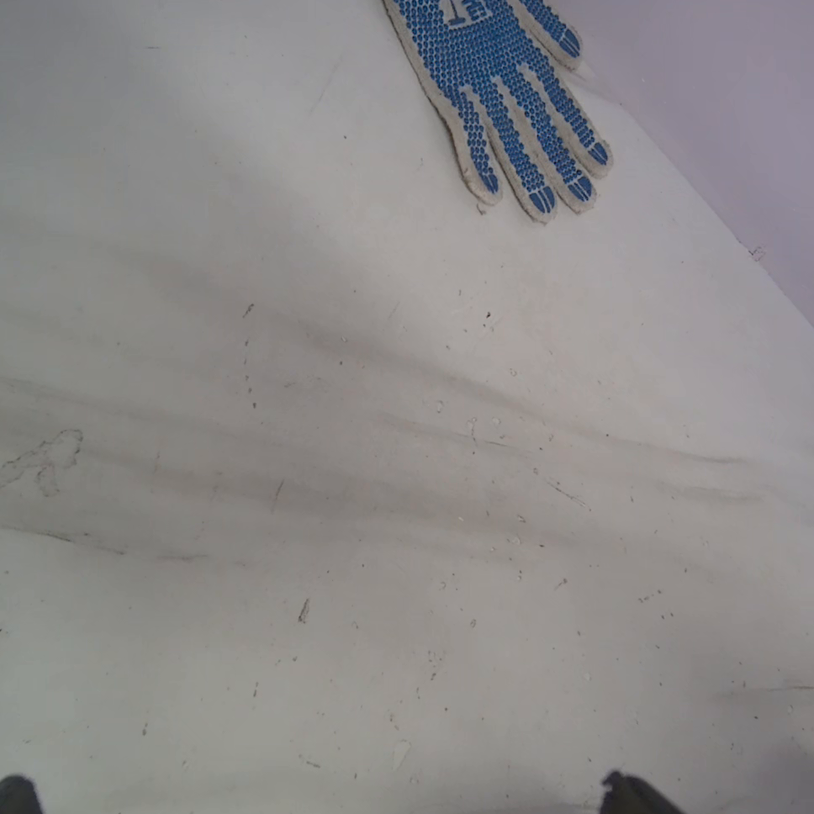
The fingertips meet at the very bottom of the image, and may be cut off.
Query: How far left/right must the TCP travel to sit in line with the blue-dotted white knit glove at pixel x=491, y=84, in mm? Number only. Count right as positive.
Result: +93
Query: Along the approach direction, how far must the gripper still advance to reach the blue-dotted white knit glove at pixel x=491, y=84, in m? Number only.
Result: 0.326
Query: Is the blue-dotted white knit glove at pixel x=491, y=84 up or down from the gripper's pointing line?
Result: up
